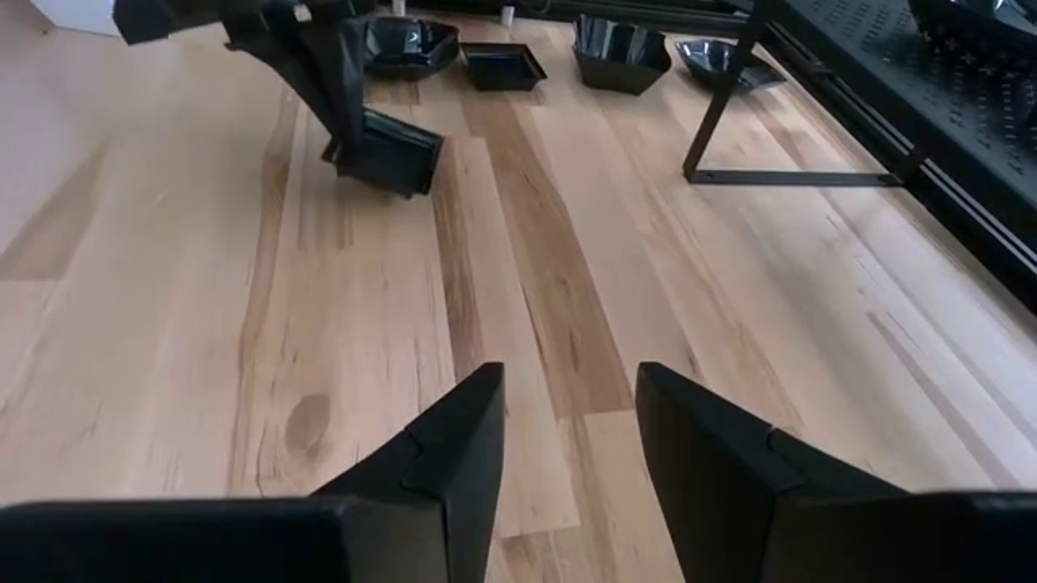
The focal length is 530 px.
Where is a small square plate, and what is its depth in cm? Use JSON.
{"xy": [506, 70], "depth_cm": 44.2}
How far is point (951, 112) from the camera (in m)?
0.23
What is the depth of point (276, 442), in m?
0.22
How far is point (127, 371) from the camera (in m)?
0.23
